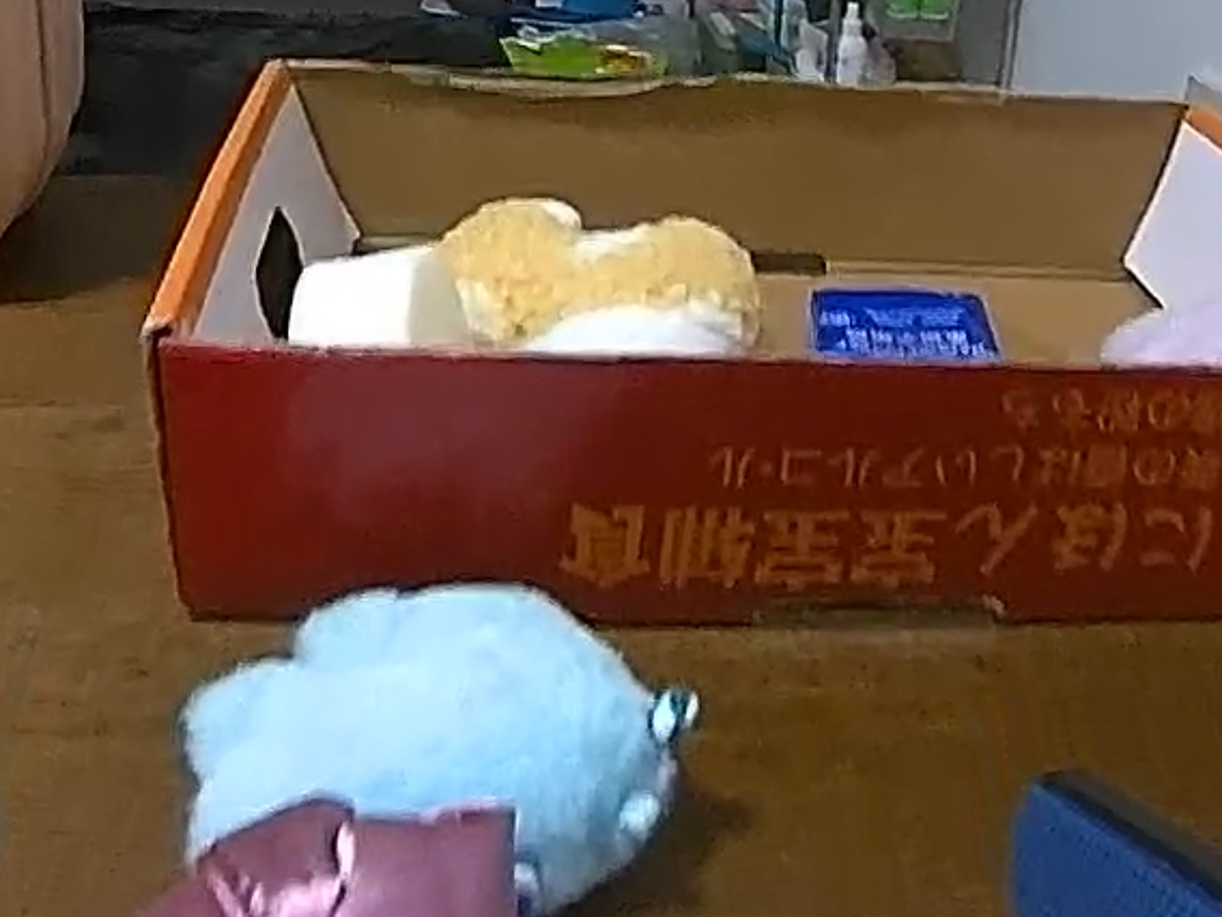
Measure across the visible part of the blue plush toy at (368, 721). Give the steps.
Actual size: about 9.1 cm
Edges: (194, 689), (676, 780)
Size in the image = sqrt((676 - 194)^2 + (780 - 689)^2) = 491 px
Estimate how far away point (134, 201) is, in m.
0.612
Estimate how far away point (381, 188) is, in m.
0.549
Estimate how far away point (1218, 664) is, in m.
0.351
